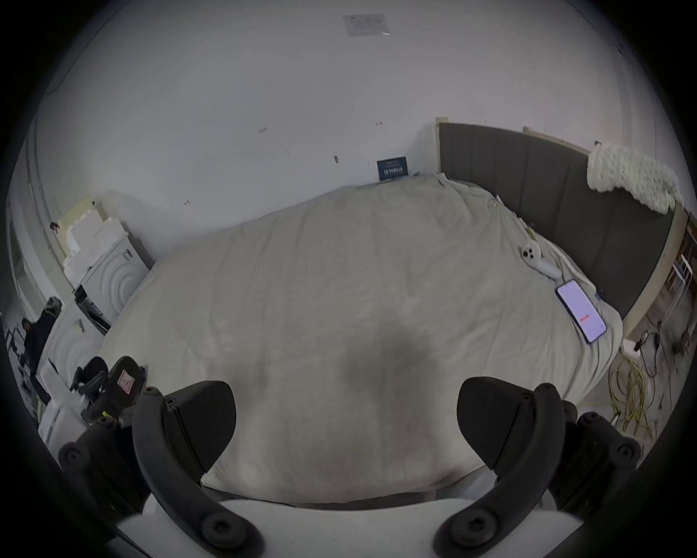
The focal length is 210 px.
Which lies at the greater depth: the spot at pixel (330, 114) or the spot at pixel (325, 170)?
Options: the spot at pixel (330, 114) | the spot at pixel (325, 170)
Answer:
the spot at pixel (325, 170)
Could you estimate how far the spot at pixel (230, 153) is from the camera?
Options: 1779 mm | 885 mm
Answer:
885 mm
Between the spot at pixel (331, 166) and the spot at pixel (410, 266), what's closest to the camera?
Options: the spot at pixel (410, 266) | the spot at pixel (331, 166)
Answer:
the spot at pixel (410, 266)
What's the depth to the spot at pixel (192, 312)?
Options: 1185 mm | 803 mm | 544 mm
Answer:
544 mm
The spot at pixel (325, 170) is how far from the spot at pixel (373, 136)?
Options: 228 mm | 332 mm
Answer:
332 mm
